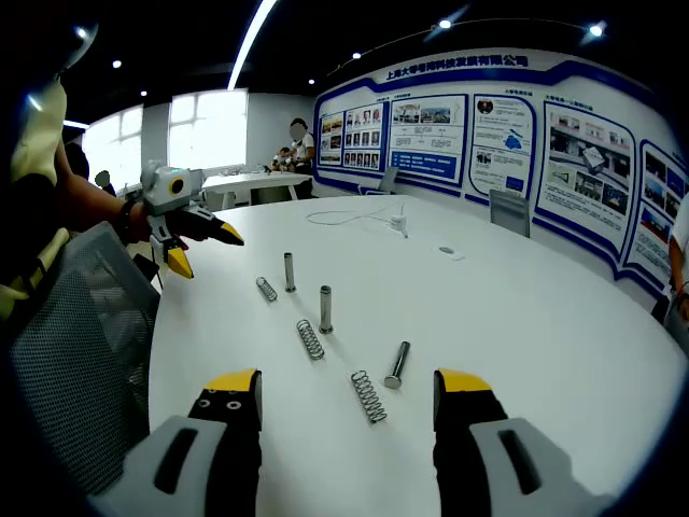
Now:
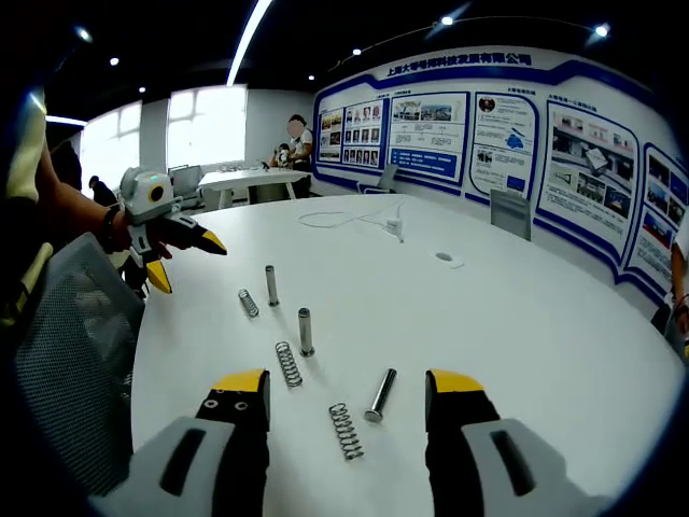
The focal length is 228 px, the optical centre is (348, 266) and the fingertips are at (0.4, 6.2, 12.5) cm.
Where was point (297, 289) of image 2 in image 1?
[310, 278]
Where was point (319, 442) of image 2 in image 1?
[342, 408]
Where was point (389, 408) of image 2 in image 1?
[405, 377]
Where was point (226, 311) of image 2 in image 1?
[244, 297]
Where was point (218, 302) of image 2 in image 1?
[235, 289]
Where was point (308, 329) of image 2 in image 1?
[328, 306]
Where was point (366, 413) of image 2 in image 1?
[386, 379]
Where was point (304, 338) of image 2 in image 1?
[324, 316]
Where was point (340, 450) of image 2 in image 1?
[363, 415]
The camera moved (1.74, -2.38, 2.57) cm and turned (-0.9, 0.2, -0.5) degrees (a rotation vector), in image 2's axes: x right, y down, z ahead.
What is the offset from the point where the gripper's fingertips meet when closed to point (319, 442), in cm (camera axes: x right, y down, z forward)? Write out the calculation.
In image 1: (342, 408)
Lens distortion: too large to triangulate
Estimated depth ≈ 14.5 cm
Right of the camera ≈ -2.4 cm
Down from the camera ≈ 14.4 cm
Offset = (right, down, depth) - fingertips = (-2.4, 14.4, 14.5) - (0.4, 6.2, 12.5) = (-2.8, 8.2, 2.0) cm
Between the fingers? no
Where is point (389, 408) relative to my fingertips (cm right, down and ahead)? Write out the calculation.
In image 1: (405, 377)
Lens distortion: too large to triangulate
Estimated depth ≈ 17.8 cm
Right of the camera ≈ 3.7 cm
Down from the camera ≈ 13.1 cm
Offset = (right, down, depth) - fingertips = (3.7, 13.1, 17.8) - (0.4, 6.2, 12.5) = (3.3, 6.9, 5.3) cm
Between the fingers? no
